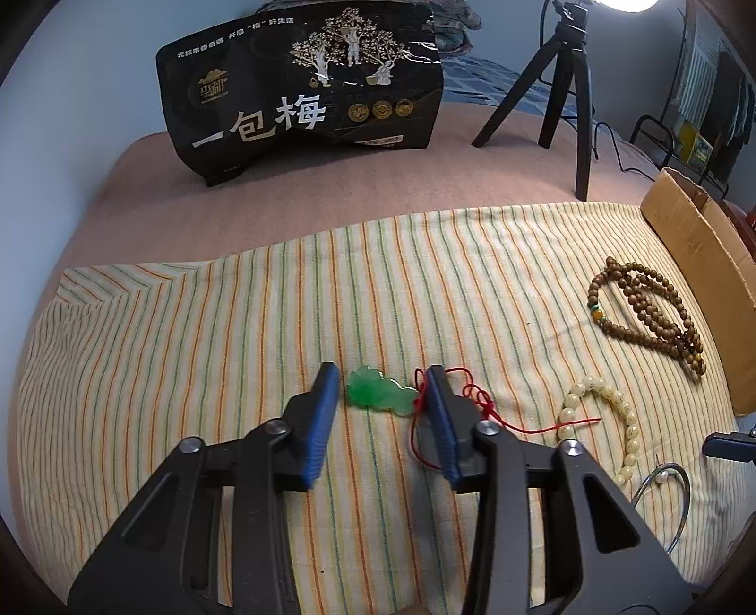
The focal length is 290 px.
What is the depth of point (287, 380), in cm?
11.5
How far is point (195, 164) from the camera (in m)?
0.187
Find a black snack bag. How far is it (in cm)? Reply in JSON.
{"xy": [339, 71], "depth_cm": 17.3}
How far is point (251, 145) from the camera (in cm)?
18.7
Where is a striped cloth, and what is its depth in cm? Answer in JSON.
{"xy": [142, 357], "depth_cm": 11.3}
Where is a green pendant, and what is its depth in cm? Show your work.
Pixel: (368, 389)
Edge pixels: (347, 382), (414, 400)
Size in pixels = sqrt((414 - 347)^2 + (400 - 382)^2) = 69 px
True size ≈ 2.8 cm
Depth = focal length * true size / size in pixels = 290 * 2.8 / 69 = 11.8 cm
